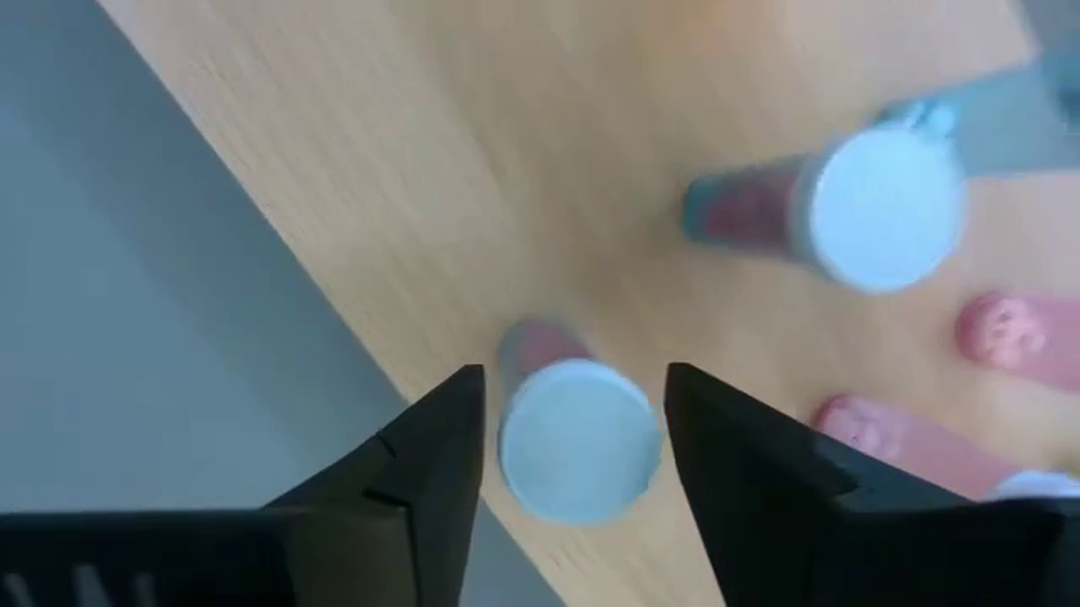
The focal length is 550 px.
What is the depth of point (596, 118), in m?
0.14
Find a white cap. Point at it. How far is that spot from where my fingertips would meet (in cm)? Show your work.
Where the fingertips would meet: pixel (587, 394), depth ≈ 10.9 cm
White cap: pixel (880, 194), depth ≈ 8.8 cm
Forward = object depth − fingertip depth = 8.8 − 10.9 = -2.1 cm
Right of the fingertips ≈ 4.5 cm
Down from the fingertips ≈ -3.6 cm
Total distance = √(forward² + right² + down²) = √((-2.1)² + 4.5² + (-3.6)²) = 6.1 cm
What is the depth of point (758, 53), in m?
0.14
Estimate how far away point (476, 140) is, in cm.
14.1
